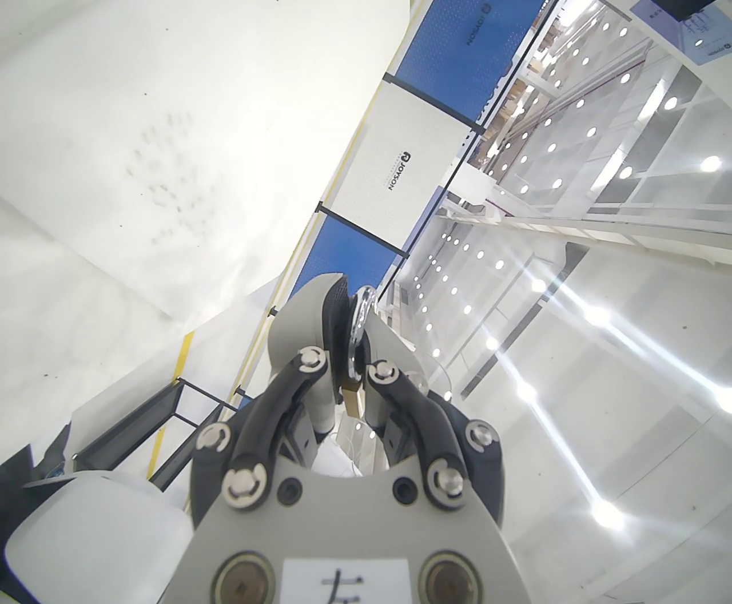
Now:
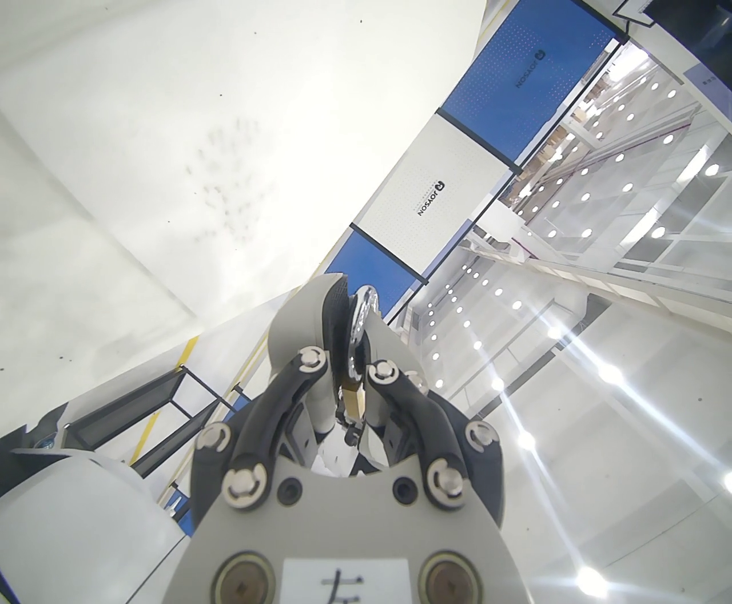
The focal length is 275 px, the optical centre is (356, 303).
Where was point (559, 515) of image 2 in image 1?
[566, 456]
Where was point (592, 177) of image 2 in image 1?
[555, 127]
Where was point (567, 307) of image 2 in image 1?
[547, 259]
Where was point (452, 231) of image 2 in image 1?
[425, 201]
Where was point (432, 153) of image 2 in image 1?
[393, 124]
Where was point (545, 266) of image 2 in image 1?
[521, 222]
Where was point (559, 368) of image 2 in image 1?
[547, 319]
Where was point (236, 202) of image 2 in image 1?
[186, 198]
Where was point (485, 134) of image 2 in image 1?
[443, 97]
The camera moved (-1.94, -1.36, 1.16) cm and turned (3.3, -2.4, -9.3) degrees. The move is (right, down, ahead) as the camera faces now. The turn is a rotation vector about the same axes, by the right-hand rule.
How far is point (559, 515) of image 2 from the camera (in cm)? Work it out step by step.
Same point in image 1: (566, 456)
Lens distortion: too large to triangulate
Depth by eye ≈ 586.8 cm
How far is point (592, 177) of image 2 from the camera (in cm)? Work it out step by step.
Same point in image 1: (555, 127)
Lens distortion: too large to triangulate
Depth by eye ≈ 921.9 cm
